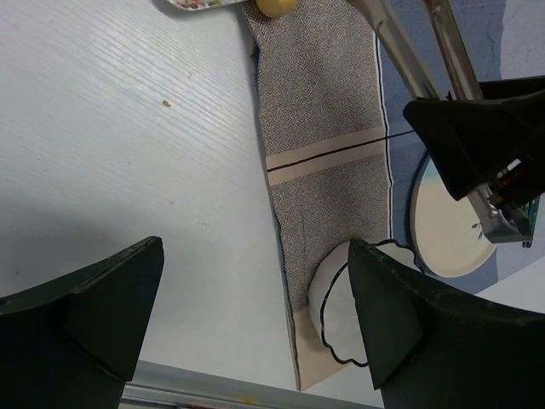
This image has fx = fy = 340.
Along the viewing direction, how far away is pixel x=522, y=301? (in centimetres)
57.4 centimetres
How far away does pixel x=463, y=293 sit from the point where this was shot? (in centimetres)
8.6 centimetres
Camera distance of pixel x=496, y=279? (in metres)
0.519 metres
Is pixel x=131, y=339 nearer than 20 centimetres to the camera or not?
Yes
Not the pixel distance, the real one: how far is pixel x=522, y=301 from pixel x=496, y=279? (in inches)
4.4 inches
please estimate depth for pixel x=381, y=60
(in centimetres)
34.2 centimetres
